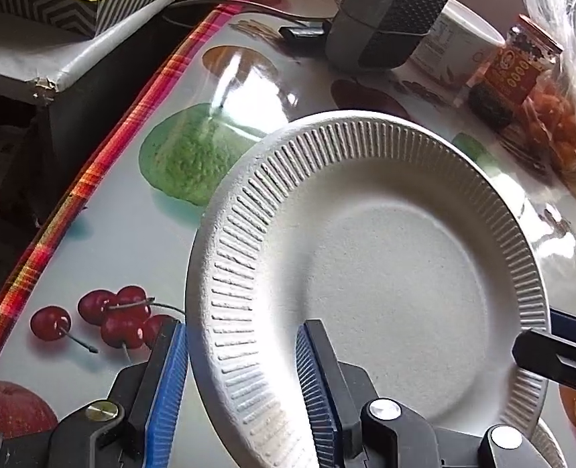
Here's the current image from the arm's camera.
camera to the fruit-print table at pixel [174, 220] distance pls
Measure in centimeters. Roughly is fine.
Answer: About 21 centimeters.
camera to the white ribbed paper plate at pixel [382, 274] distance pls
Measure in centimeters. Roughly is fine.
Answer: About 16 centimeters.
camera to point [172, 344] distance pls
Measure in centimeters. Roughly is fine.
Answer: About 10 centimeters.
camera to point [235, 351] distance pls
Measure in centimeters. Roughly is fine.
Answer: About 12 centimeters.
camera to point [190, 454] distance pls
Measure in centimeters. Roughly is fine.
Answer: About 15 centimeters.
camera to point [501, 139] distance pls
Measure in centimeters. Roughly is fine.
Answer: About 43 centimeters.
